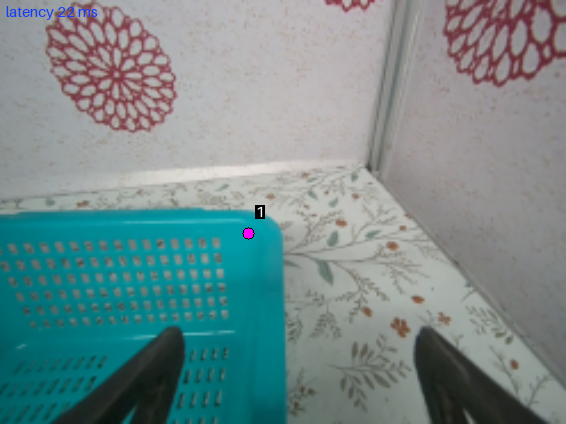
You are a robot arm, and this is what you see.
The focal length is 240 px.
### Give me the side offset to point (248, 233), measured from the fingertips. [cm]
4.0 cm left

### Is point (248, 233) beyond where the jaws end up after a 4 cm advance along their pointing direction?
yes

